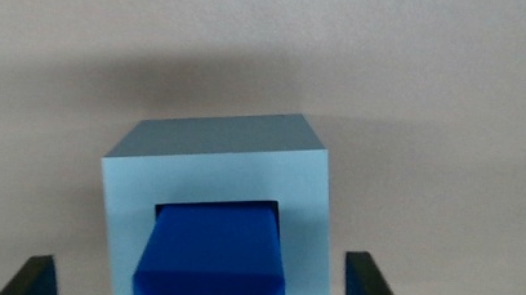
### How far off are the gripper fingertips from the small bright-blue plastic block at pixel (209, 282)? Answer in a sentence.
Distance from the claw tips to the small bright-blue plastic block at pixel (209, 282) is estimated at 12 mm.

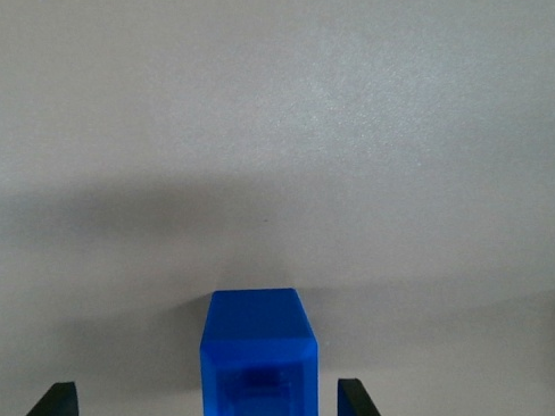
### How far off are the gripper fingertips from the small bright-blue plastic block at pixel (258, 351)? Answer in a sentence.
Distance from the claw tips to the small bright-blue plastic block at pixel (258, 351) is estimated at 25 mm.

